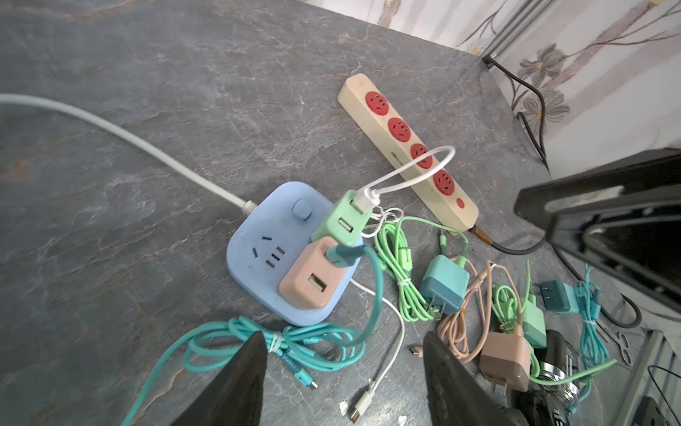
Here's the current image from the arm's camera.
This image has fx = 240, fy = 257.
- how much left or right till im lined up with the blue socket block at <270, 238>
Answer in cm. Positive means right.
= -6.0
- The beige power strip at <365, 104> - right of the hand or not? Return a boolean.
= True
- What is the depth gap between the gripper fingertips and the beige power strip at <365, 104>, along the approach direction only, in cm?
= 27.4
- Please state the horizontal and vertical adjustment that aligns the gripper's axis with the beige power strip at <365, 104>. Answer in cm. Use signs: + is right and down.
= 2.6, -6.3
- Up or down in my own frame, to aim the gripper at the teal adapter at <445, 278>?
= down
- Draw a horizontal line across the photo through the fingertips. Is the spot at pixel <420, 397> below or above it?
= Below
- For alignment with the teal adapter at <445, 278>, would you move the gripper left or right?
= right
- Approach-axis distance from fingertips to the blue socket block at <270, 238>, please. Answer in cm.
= 9.7
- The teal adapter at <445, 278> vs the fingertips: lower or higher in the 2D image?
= Higher
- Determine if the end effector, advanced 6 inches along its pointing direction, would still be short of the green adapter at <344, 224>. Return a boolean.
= False
